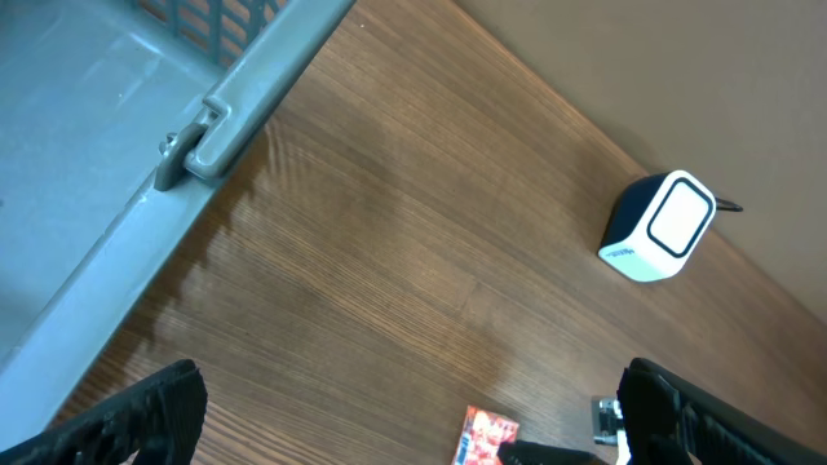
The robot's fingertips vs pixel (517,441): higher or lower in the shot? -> higher
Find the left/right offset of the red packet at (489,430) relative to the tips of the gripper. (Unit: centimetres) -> right 7.8 cm
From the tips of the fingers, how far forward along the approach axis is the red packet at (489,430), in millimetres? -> 235 mm
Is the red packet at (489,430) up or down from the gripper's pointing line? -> down
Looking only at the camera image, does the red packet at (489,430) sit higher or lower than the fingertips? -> lower
